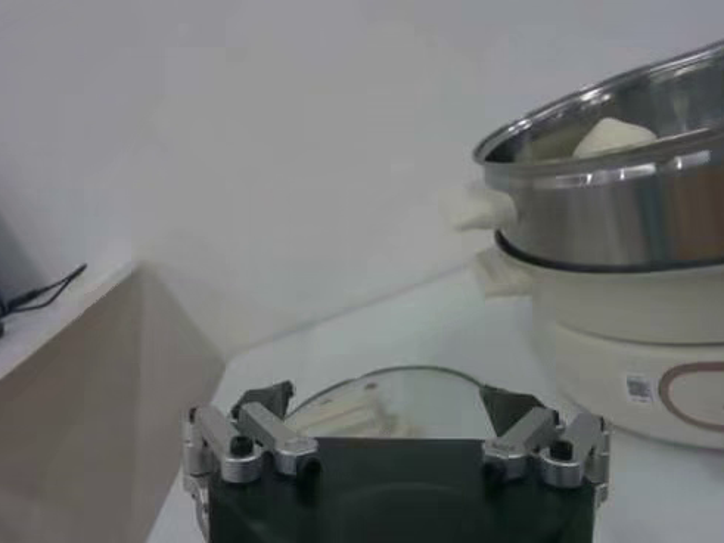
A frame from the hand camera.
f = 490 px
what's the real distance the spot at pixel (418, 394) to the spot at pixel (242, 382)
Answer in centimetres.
29.3 cm
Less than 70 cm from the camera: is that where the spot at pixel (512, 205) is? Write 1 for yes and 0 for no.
1
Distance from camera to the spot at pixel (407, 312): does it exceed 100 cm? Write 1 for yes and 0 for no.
0
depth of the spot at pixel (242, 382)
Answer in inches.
27.1 in
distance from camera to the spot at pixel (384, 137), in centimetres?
66.5 cm
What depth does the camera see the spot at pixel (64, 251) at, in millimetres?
736 mm
